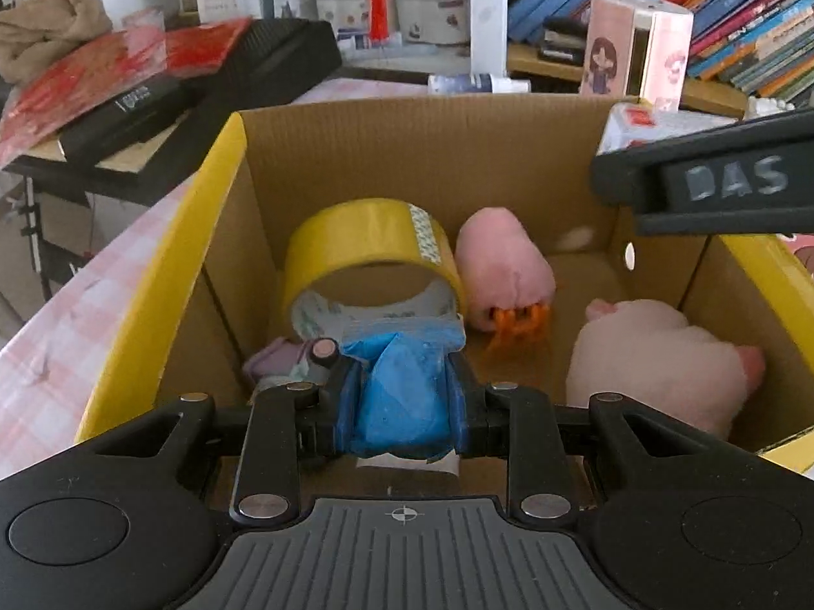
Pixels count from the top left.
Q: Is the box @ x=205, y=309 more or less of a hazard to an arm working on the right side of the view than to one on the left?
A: Less.
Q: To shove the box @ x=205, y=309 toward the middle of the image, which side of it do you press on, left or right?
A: Left.
